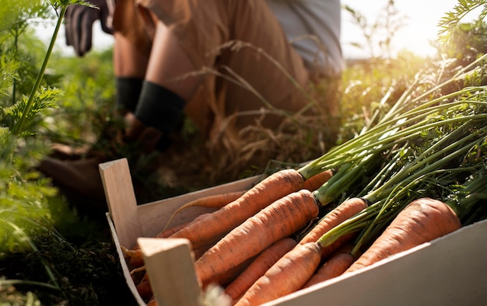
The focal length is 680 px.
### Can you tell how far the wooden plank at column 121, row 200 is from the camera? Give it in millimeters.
827 millimeters

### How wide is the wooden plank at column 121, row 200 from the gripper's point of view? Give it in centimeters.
3.3 centimeters

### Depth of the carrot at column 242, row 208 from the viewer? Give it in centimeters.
83.1 centimeters

